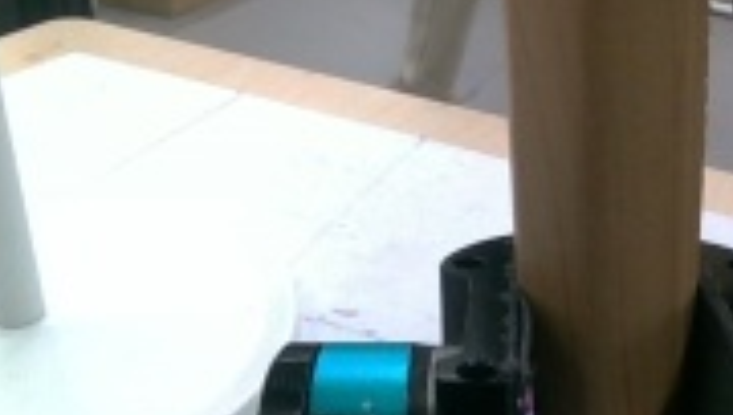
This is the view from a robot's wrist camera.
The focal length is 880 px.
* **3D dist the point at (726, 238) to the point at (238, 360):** 10.9 in
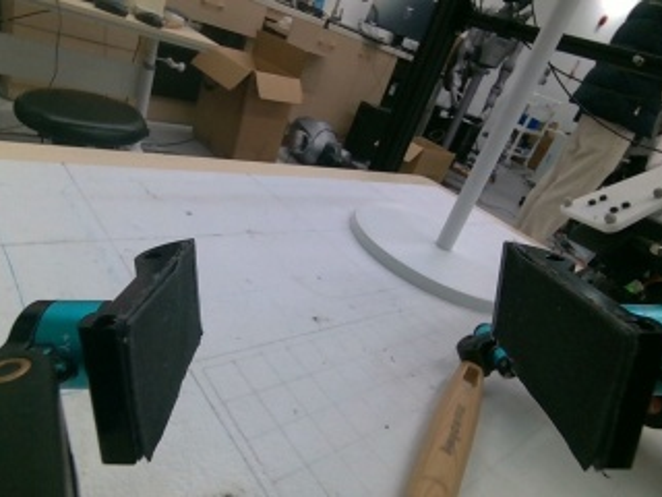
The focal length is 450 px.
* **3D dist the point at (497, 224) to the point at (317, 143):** 80.3 in
